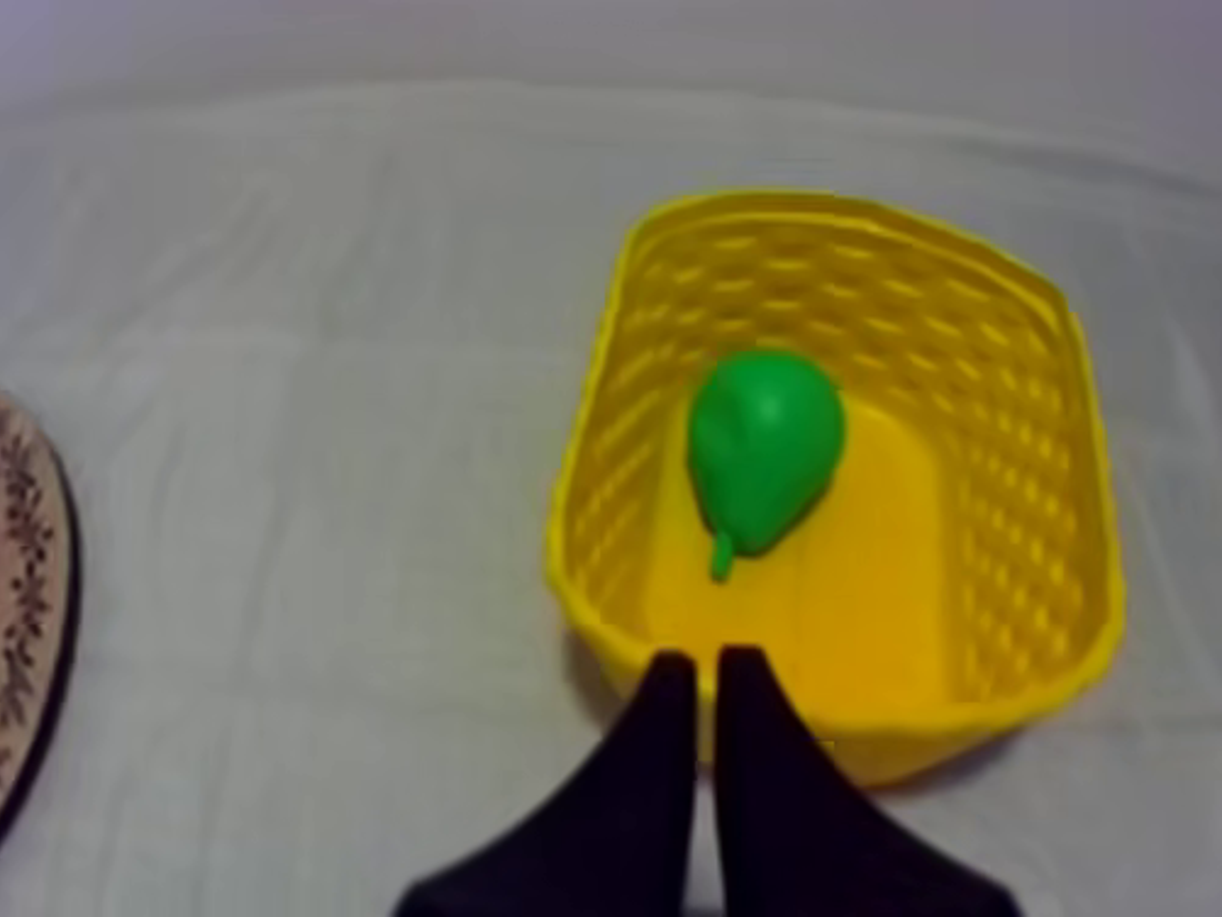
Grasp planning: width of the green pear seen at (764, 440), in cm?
5.9 cm
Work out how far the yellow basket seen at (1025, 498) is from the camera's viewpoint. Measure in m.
0.358 m
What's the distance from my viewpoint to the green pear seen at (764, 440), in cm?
35.3 cm
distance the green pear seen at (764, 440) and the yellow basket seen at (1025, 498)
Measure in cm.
10.4 cm
